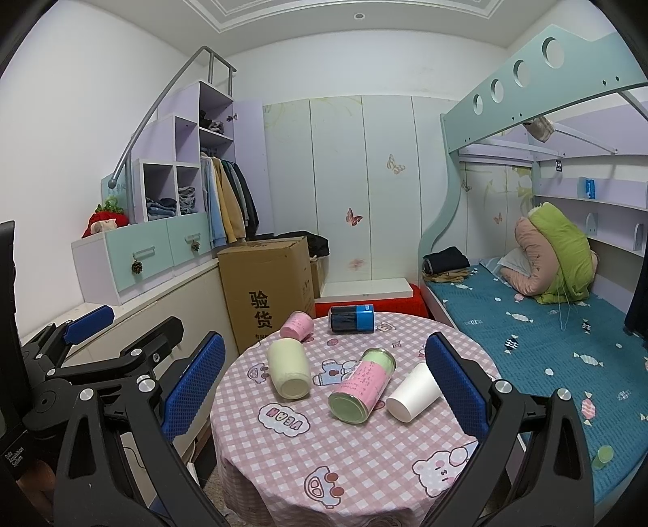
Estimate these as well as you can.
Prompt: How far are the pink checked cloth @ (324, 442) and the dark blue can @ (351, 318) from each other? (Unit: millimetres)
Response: 325 mm

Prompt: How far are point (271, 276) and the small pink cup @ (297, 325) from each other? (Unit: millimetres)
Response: 694 mm

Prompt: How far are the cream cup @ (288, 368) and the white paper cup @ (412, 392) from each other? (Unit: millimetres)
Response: 205 mm

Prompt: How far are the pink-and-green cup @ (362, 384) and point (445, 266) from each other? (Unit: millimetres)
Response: 1449 mm

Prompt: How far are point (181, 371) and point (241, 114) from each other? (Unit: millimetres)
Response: 2047 mm

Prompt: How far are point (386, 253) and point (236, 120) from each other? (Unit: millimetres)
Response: 1583 mm

